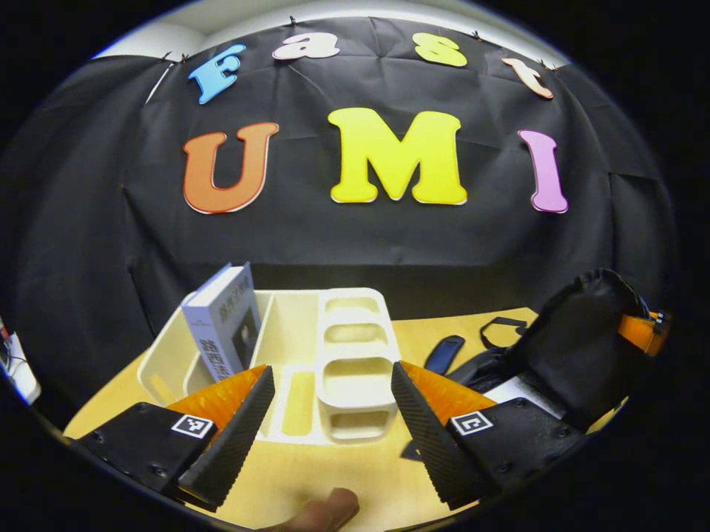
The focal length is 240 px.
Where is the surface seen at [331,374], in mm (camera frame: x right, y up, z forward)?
(-24, -137, 234)

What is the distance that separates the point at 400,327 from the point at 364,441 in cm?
36.3

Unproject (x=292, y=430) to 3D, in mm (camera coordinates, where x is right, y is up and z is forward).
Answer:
(-85, -274, 253)

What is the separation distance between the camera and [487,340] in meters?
0.485

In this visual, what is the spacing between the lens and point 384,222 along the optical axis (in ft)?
1.835

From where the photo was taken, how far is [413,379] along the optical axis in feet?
0.383

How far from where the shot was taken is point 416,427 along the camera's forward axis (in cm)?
8.4

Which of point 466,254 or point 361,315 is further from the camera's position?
point 466,254

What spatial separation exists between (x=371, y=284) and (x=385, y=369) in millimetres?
355

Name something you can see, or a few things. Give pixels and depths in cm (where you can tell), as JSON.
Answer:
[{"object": "table", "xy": [308, 480]}, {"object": "cream bookshelf", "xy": [345, 355], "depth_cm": 24.5}]

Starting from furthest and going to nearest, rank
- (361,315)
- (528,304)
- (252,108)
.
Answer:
(528,304) → (252,108) → (361,315)

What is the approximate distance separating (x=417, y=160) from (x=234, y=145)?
0.481 metres

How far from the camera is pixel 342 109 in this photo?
479mm

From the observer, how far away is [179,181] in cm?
48.8

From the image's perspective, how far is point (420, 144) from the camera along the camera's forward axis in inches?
19.98

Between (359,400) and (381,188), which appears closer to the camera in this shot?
(359,400)

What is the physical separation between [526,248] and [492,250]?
0.415 ft

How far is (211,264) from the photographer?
548 mm
